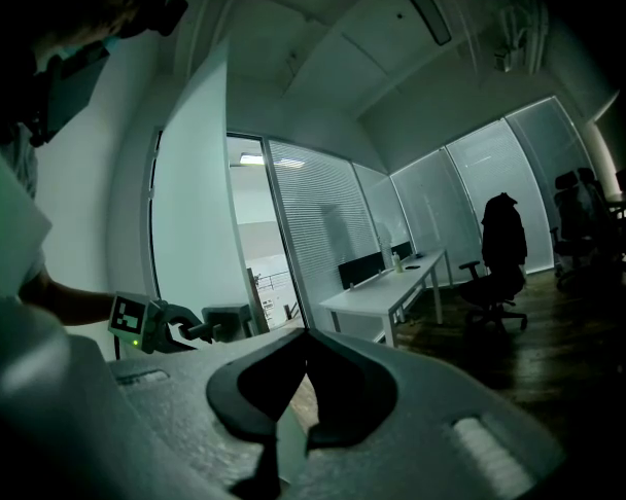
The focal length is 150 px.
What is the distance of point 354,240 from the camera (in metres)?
1.622

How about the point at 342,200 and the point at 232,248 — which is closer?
the point at 232,248

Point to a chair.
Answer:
[502,244]

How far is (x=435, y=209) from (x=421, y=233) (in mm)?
459

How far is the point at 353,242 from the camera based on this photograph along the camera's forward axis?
1.604 metres

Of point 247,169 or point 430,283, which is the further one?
point 247,169

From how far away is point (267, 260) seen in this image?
3.108m

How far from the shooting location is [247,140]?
1.176 metres

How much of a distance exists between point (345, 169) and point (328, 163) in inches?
11.25

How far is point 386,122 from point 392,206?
170.8 cm

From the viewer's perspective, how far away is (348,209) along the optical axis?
1.679 metres

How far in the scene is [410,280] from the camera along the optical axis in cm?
107.6

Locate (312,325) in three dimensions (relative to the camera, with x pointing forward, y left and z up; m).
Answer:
(1.127, 0.002, -0.588)

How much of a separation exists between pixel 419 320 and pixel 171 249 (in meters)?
2.526

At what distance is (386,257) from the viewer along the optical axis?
1.878m

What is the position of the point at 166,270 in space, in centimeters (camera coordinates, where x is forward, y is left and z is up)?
(66.8, 83.1, -11.5)

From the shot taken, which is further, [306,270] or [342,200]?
[342,200]

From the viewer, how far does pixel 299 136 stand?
1474 mm
